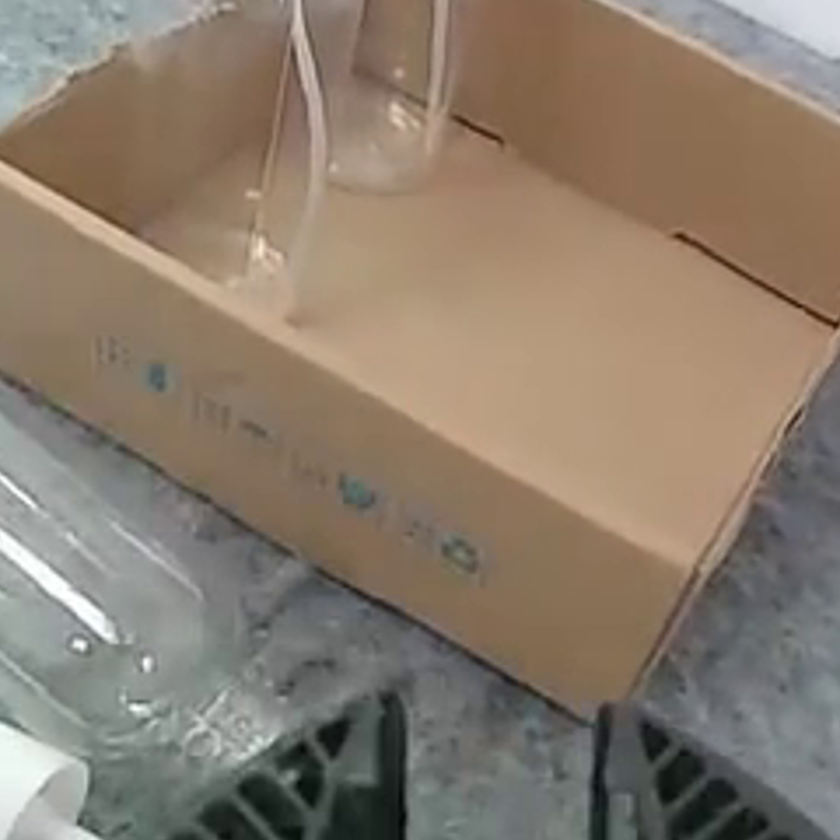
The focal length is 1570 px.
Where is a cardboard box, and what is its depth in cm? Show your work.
Location: (519, 411)
Opposite edges: (99, 65), (774, 450)
Apparent span = sqrt((774 - 99)^2 + (450 - 65)^2) = 777 px
Actual span ≈ 17.4 cm
Distance from the camera = focal length * actual span / apparent span = 1570 * 17.4 / 777 = 35.2 cm
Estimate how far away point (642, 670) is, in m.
0.292
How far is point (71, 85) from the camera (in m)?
0.318
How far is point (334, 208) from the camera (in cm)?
39.6
